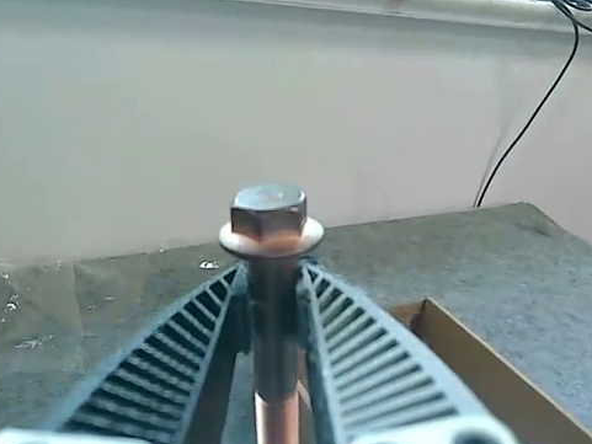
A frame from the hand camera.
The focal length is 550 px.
<question>The spot at 348,437 vs the spot at 261,113: is the first one nearer the camera? Reply YES or NO.</question>
<answer>YES</answer>
<question>Check which of the spot at 54,357 and the spot at 472,298 is farther from the camera.</question>
<answer>I think the spot at 472,298.</answer>
<question>How far from the camera would you say the spot at 168,352 is?</question>
<answer>10.2 centimeters.</answer>
